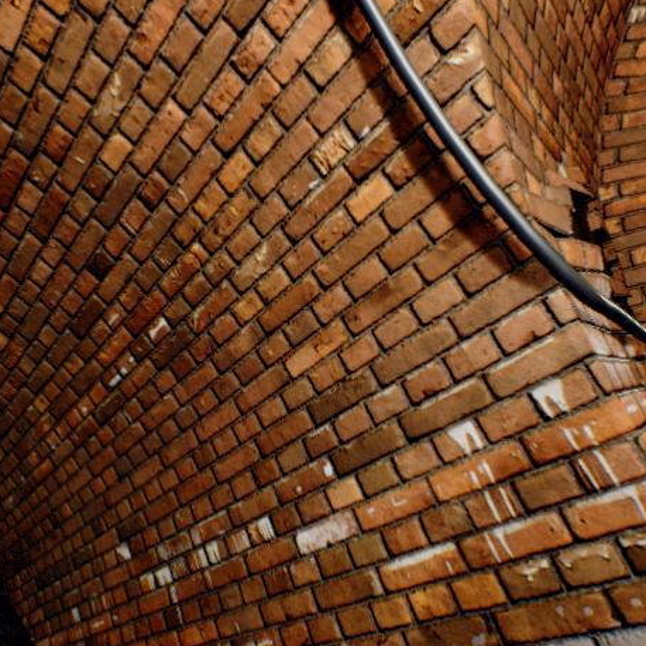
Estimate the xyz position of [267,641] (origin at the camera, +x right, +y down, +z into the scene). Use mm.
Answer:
(-210, 1215, 1759)

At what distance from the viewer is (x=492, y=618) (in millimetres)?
1219

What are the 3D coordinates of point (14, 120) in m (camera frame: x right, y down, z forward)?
(-1.13, -0.75, 1.67)

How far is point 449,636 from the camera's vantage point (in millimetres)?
1296

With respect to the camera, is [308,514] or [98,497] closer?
[308,514]

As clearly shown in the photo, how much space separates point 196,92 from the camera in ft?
4.77

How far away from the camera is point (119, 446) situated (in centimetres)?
233

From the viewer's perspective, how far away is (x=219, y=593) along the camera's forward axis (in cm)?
195

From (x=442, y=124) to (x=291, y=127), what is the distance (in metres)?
0.50

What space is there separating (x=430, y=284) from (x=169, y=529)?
5.68ft

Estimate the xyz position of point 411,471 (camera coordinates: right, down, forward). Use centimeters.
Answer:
(27, 45, 138)

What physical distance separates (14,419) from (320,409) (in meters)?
2.16

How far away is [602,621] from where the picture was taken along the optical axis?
1.06 m

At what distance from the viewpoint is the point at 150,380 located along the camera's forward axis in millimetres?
2079

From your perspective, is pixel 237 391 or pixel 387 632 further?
pixel 237 391

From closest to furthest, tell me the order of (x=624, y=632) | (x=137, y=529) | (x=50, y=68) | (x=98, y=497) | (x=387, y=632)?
(x=624, y=632), (x=387, y=632), (x=50, y=68), (x=137, y=529), (x=98, y=497)

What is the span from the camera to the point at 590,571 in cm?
108

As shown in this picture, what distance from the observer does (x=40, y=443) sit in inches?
107

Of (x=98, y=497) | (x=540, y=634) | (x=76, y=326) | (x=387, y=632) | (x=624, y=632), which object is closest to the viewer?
(x=624, y=632)

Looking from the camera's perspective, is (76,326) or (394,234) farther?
(76,326)

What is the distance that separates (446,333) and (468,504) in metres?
0.48

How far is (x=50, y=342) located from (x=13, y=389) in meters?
0.56

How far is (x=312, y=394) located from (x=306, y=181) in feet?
2.38
